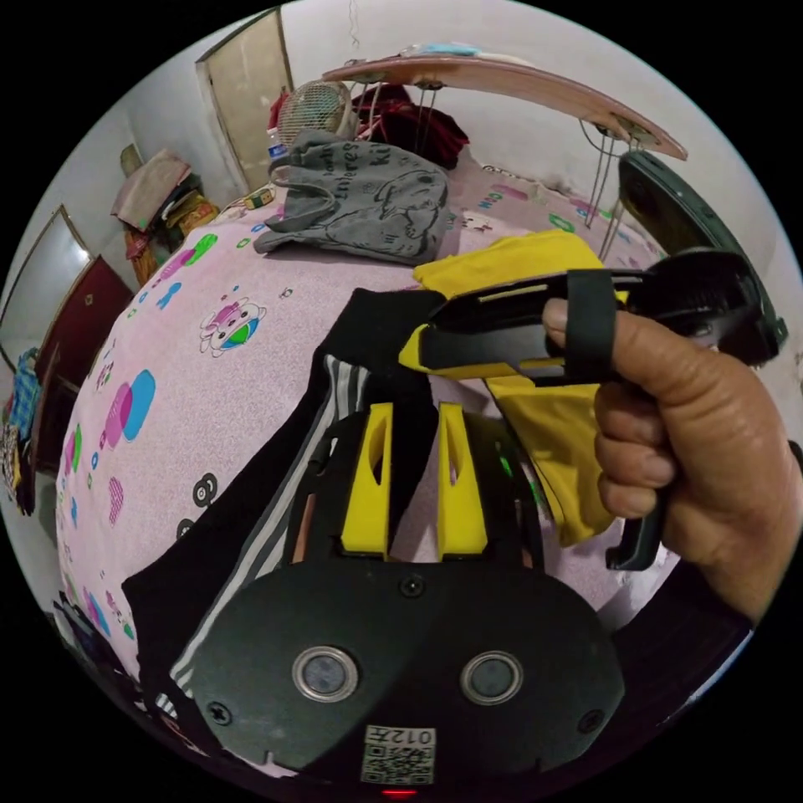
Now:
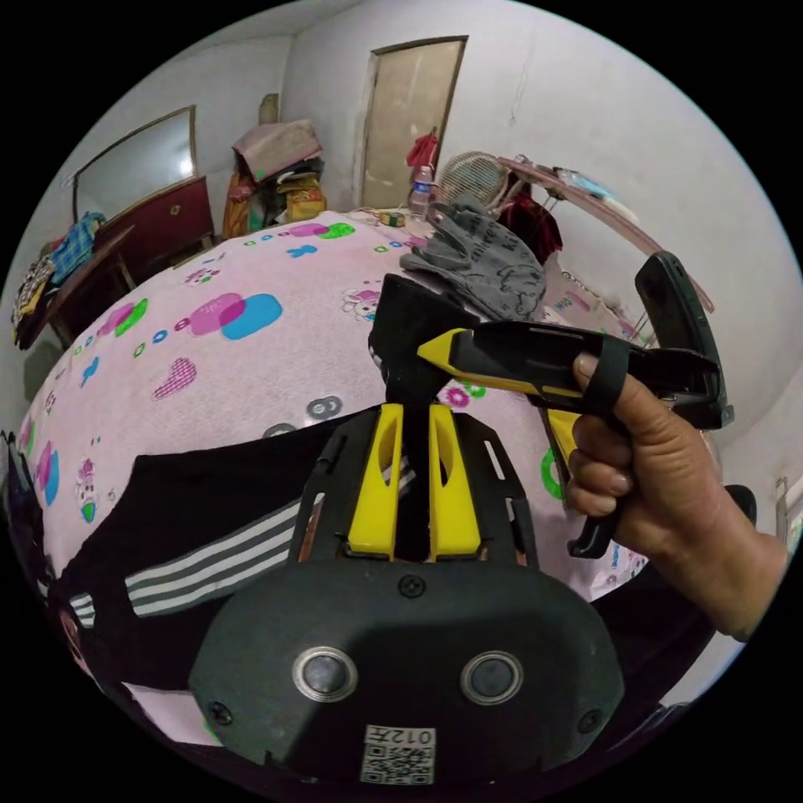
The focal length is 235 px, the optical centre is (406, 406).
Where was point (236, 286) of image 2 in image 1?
[125, 373]
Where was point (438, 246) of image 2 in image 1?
[297, 204]
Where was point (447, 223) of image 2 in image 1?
[296, 174]
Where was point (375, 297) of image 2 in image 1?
[232, 312]
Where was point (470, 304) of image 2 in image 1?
[347, 255]
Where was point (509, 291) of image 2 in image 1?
[392, 214]
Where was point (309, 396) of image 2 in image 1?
[191, 481]
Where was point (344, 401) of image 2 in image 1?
[217, 475]
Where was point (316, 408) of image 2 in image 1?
[199, 494]
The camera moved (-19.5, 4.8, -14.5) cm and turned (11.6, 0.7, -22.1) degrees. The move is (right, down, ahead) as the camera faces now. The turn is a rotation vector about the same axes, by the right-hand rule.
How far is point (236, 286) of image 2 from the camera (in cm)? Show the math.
Same point in image 1: (125, 373)
Lens distortion: too large to triangulate
Depth ≈ 50.7 cm
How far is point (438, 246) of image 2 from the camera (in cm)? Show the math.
Same point in image 1: (297, 204)
Lens distortion: too large to triangulate
Depth ≈ 66.1 cm
